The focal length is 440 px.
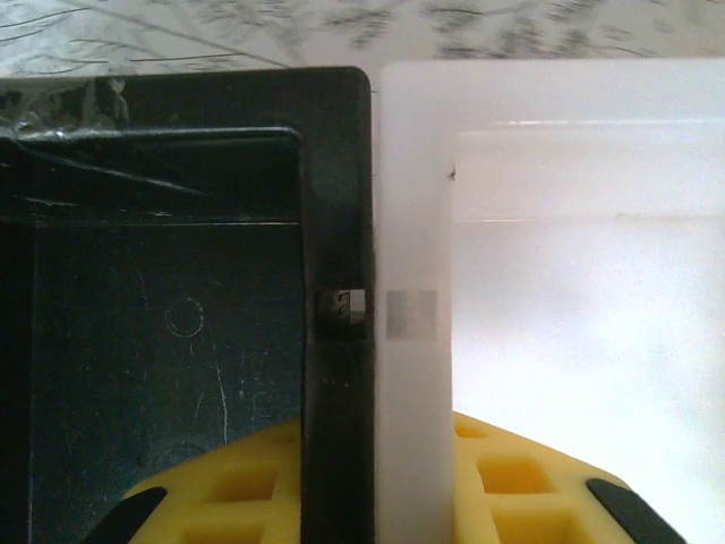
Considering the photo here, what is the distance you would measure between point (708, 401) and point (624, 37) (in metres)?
0.119

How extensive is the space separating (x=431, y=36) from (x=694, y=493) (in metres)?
0.166

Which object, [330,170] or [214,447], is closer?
[330,170]

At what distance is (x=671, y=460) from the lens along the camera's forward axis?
0.441ft

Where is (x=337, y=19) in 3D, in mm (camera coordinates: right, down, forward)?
(-10, -85, 148)

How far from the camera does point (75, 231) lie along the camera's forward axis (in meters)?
0.136

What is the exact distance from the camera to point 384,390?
63 millimetres

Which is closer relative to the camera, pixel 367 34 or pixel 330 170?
pixel 330 170

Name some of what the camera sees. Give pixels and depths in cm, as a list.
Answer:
- black bin (170,317): 13.4 cm

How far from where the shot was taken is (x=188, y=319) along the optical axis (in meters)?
0.134

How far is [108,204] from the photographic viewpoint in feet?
0.381

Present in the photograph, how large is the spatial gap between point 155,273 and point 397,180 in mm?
99

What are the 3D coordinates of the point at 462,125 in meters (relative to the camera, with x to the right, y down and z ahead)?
(0.015, -0.023, 0.067)

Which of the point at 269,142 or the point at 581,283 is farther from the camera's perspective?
the point at 581,283

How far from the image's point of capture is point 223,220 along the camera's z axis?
0.435ft

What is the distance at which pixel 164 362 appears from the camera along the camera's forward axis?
0.134m

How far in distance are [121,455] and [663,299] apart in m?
0.174

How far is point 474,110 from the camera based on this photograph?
0.222ft
